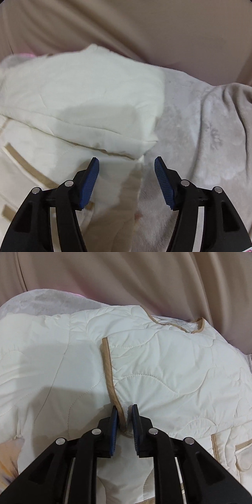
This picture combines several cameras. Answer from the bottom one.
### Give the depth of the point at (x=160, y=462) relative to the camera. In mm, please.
About 51 millimetres.

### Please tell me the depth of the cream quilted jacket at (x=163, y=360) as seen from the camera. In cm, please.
About 15.3 centimetres.

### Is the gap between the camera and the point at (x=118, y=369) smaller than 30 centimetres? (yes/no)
Yes.

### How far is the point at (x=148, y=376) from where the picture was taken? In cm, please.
About 14.3 centimetres.

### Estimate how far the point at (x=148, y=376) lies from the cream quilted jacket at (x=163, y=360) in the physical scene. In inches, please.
About 1.3 inches.

